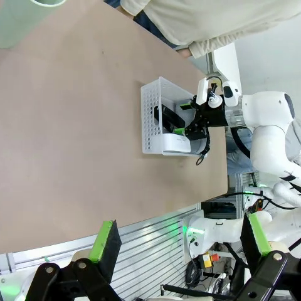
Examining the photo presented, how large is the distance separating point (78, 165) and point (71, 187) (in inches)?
1.98

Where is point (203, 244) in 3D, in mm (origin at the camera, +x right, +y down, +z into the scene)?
(251, 452, 1012)

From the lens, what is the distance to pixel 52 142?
16.31 inches

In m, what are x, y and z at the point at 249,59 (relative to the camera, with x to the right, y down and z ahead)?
(1.449, -1.347, 2.954)

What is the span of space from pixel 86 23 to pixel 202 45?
56.3 centimetres

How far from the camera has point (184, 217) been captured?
105.2 cm

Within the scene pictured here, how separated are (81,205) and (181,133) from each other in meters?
0.370

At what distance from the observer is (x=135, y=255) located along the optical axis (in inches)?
30.12

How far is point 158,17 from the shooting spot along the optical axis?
2.361 feet

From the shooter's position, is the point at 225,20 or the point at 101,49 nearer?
the point at 101,49

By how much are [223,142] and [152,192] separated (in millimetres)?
659

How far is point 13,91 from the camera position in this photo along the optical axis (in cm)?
34.9

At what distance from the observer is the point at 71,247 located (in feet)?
1.833

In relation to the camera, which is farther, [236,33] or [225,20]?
[236,33]

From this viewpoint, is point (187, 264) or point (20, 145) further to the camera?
point (187, 264)

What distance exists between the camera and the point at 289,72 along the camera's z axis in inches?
116.34

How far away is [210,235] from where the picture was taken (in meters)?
0.996
